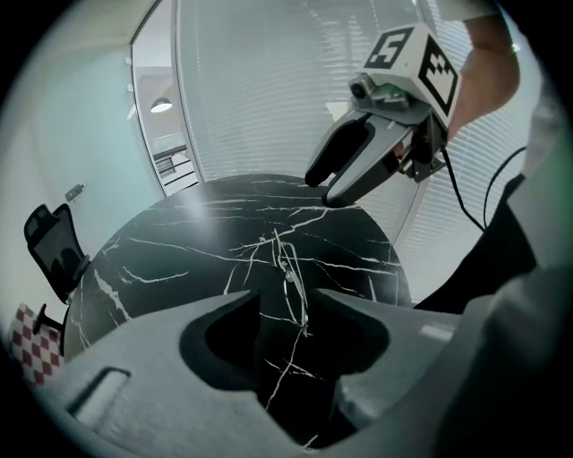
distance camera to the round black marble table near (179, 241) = 0.23 m.
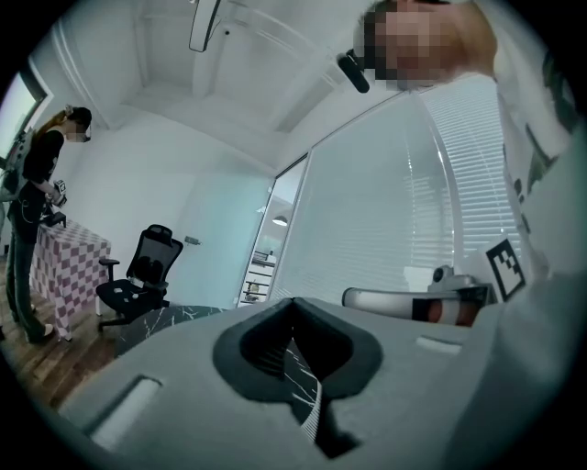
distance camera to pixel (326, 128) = 1.28 m.
